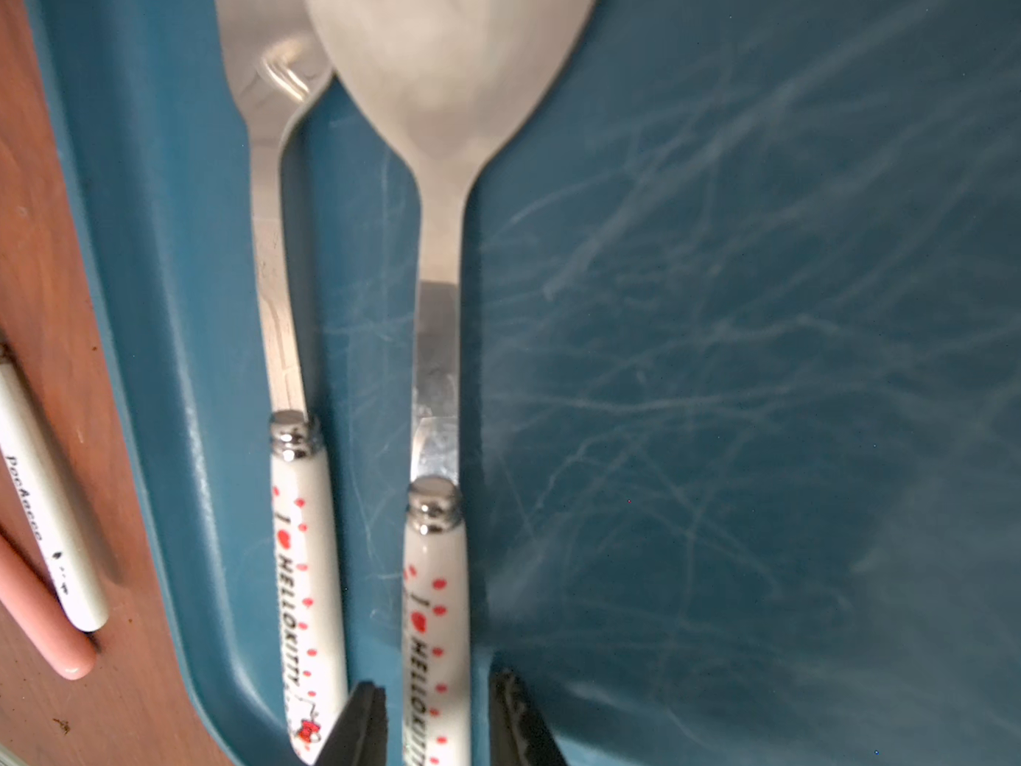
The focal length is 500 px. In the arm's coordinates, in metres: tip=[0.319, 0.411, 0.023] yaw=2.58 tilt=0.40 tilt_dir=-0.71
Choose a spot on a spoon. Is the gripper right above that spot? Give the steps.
Spoon: at (448, 66)
Spot straight below the gripper: (447, 712)
Offset right in the picture: about -0.002 m
Offset up in the picture: about 0.098 m
Picture right, in the arm's axes = (cos(yaw), sin(yaw)) = (cos(2.58), sin(2.58)) = (-0.846, 0.533)
Picture up, in the arm's axes = (-sin(yaw), cos(yaw)) = (-0.533, -0.846)
Move = offset right * picture right + offset up * picture up = -0.002 * (-0.846, 0.533) + 0.098 * (-0.533, -0.846) = (-0.051, -0.084) m
Target = tip + move = (0.319, 0.411) + (-0.051, -0.084) = (0.268, 0.327) m
Distance to move = sqrt((-0.051)^2 + (-0.084)^2) = 0.098 m
Lined up (within 0.02 m)? 0.098 >= 0.02, so no
